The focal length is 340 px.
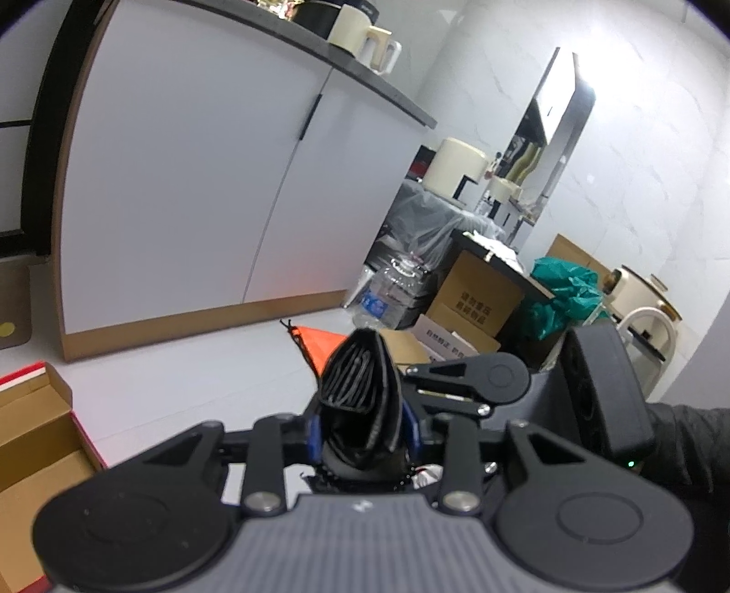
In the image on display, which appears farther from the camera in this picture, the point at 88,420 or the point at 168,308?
the point at 168,308

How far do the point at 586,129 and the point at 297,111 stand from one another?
4.048 feet

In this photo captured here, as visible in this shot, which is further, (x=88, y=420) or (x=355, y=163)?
(x=355, y=163)

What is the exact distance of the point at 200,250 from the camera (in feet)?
2.041

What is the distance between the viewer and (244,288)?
2.587 ft

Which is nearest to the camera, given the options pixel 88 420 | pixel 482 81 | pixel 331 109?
pixel 88 420

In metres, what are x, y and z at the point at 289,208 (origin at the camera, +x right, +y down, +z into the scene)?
(-0.169, -0.263, 0.736)

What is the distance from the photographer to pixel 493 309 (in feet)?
3.473

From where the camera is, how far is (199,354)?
2.348 feet

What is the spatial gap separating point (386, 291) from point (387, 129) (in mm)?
508

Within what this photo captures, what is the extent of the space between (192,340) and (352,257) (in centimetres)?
56.0

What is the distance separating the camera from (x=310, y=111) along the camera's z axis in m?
0.594

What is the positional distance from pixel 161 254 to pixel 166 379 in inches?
10.17

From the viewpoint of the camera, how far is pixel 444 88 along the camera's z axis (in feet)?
4.500

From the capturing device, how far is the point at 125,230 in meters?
0.461

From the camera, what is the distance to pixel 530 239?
4.186 ft

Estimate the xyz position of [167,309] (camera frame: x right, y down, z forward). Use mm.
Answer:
(-421, -27, 642)

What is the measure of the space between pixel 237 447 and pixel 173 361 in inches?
27.16

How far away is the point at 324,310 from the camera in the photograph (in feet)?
3.752

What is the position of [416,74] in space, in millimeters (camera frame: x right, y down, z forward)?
(274, -1255, 1353)

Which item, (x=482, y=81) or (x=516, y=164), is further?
(x=516, y=164)

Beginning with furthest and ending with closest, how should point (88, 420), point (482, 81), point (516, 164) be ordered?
point (516, 164) → point (482, 81) → point (88, 420)

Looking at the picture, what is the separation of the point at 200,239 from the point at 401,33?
4.501ft
